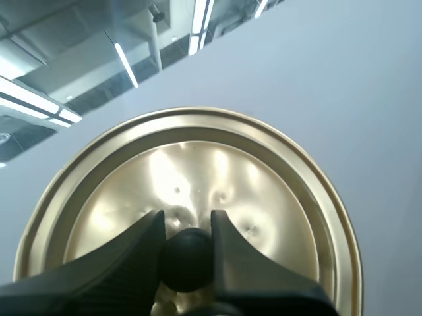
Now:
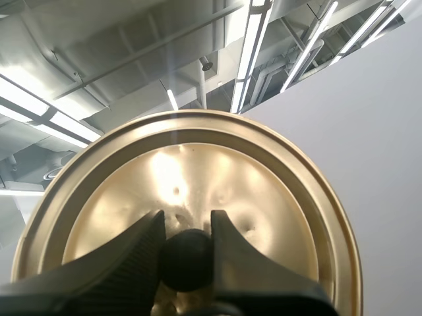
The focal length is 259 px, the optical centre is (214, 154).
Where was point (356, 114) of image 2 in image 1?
[306, 57]
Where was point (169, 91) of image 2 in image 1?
[117, 45]
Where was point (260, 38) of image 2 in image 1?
out of view
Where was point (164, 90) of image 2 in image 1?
[111, 44]
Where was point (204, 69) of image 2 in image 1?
[155, 20]
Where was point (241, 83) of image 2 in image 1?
[196, 38]
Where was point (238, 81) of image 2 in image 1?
[193, 36]
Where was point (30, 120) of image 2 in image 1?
out of view
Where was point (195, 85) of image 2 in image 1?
[147, 40]
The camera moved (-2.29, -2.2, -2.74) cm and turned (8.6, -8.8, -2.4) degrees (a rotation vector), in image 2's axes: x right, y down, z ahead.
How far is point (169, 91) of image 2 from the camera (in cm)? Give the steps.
Match in image 1: (117, 45)
Lens distortion: small
Without the rotation = (117, 45) rotated by (-8.6, 8.8, 2.4) degrees = (167, 89)
Parallax in x = 167 - 169 = -2 px, too small to triangulate
Depth by eye ≈ 304.6 cm
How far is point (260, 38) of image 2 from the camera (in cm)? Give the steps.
Match in image 1: out of view, so can't triangulate
Depth by eye ≈ 252.5 cm
